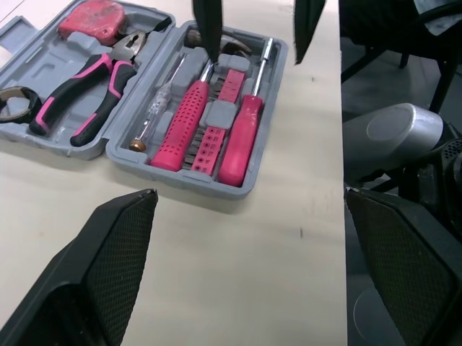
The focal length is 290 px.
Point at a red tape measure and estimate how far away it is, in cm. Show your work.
Pixel: (91, 16)
Edge pixels: (67, 16), (122, 25)
Size in pixels = √((122 - 67)² + (25 - 16)²) = 56 px
True size ≈ 5.8 cm
Distance = focal length · true size / size in pixels = 290 · 5.8 / 56 = 30.0 cm
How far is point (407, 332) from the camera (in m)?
0.069
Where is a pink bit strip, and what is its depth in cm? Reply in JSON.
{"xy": [208, 148], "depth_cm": 23.1}
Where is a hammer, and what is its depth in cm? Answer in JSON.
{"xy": [185, 118], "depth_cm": 24.3}
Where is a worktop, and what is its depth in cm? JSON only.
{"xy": [238, 288], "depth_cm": 19.3}
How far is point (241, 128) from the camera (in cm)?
23.8
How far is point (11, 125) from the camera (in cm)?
22.8
